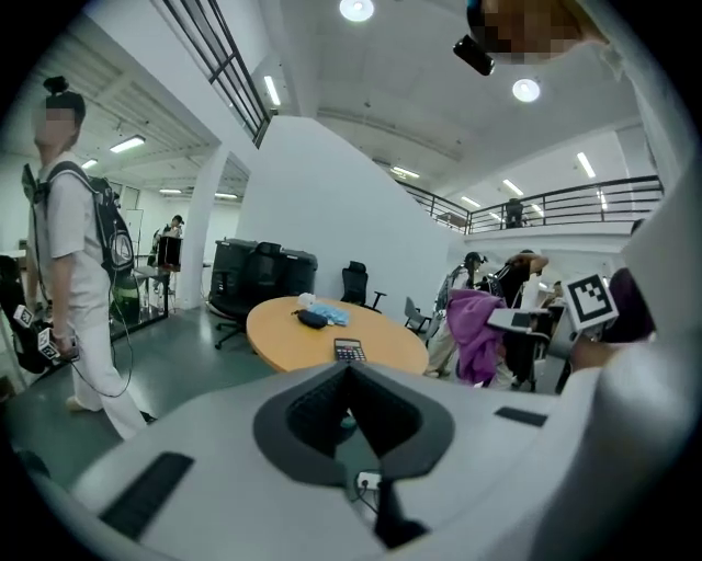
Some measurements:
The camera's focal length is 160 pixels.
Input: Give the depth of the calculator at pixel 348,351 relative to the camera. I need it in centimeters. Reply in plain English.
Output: Roughly 60 centimetres.
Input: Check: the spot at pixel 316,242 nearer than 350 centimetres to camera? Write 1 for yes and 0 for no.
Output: 1
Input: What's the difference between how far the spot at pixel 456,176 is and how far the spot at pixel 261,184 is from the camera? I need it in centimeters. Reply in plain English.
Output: 261 centimetres behind.
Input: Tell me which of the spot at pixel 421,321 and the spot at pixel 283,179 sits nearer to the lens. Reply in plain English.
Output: The nearer one is the spot at pixel 421,321.
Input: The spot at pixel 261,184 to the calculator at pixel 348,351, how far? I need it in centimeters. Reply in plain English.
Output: 305 centimetres or so.
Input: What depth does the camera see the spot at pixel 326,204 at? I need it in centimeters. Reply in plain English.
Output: It's 262 centimetres away.
